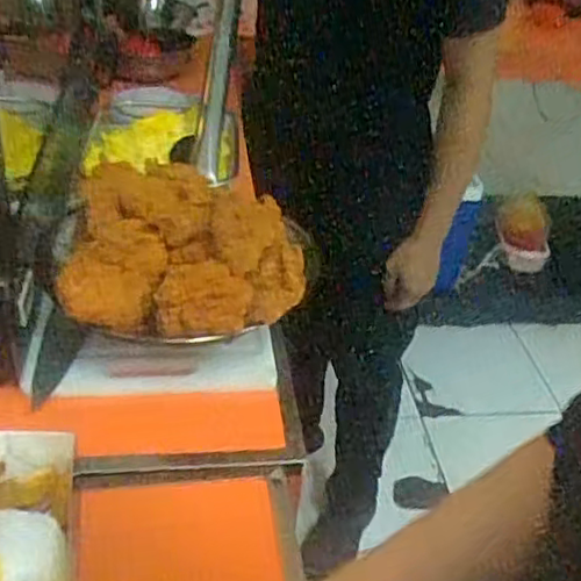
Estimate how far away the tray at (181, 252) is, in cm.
73.9
